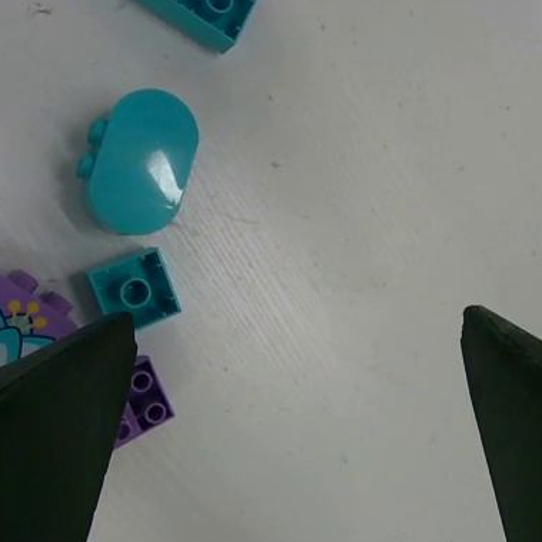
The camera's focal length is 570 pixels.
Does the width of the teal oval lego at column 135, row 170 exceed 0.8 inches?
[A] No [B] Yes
[B] Yes
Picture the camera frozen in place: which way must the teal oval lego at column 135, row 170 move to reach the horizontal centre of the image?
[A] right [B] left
[A] right
